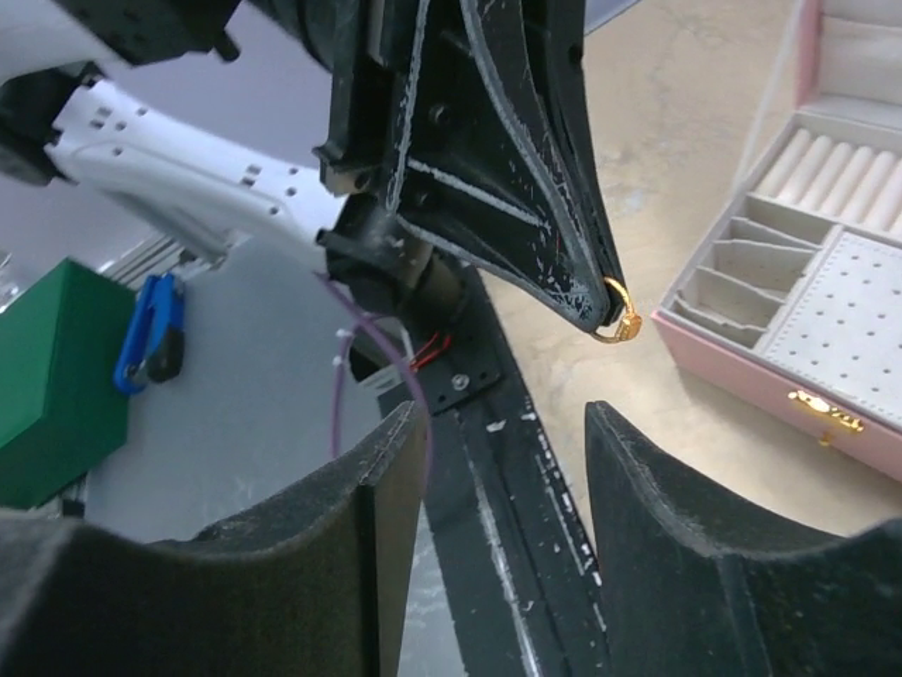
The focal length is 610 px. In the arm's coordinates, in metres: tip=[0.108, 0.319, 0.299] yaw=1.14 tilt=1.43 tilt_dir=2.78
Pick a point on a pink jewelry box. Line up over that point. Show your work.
Pink jewelry box: at (878, 303)
Going straight down, the gripper lands at: (705, 582)
Offset right in the image ≈ 0.124 m
Offset up in the image ≈ 0.125 m
Image right, in the arm's axes = (cos(yaw), sin(yaw)) = (cos(1.14), sin(1.14)) = (0.418, 0.909)
Image up, in the arm's axes = (-sin(yaw), cos(yaw)) = (-0.909, 0.418)
Move = offset right × image right + offset up × image up = 0.124 × (0.418, 0.909) + 0.125 × (-0.909, 0.418) = (-0.062, 0.165) m
Goal = tip + move = (0.108, 0.319) + (-0.062, 0.165) = (0.046, 0.484) m
Length of the move = √((-0.062)² + 0.165²) = 0.176 m
Lined up before the move (within 0.02 m)? 0.176 ≥ 0.02, so no
